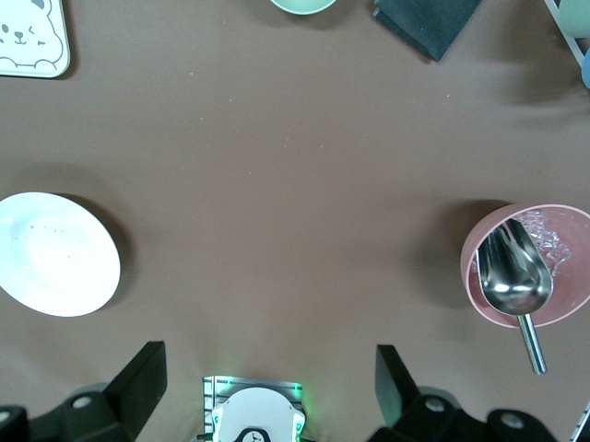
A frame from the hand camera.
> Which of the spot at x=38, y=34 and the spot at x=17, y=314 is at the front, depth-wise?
The spot at x=38, y=34
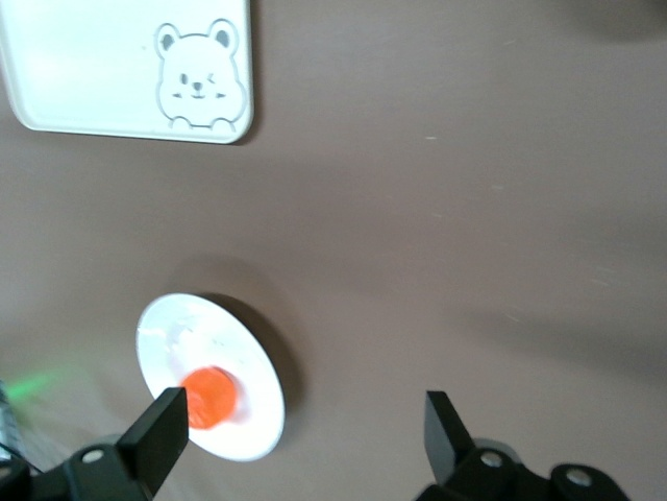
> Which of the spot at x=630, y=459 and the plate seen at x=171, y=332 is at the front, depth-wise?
The spot at x=630, y=459
